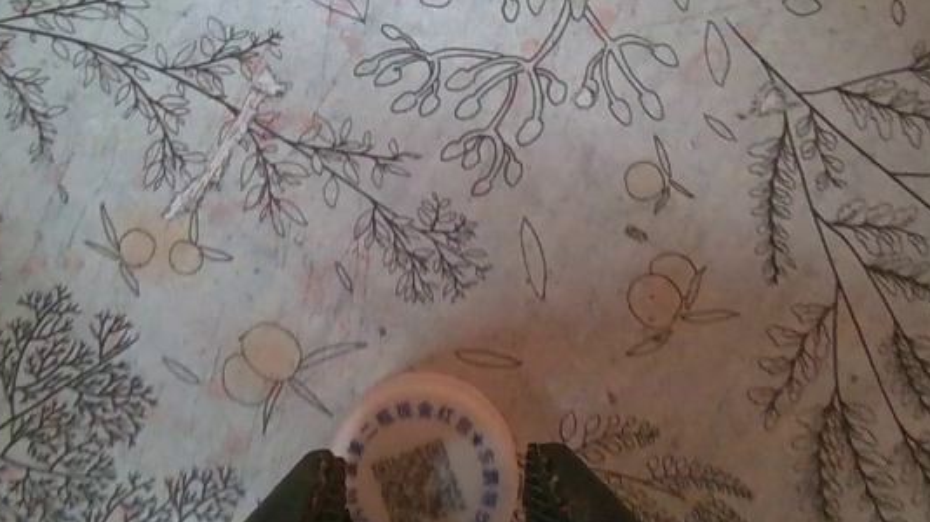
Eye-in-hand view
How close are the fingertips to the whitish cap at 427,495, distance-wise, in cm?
Roughly 0.6 centimetres.
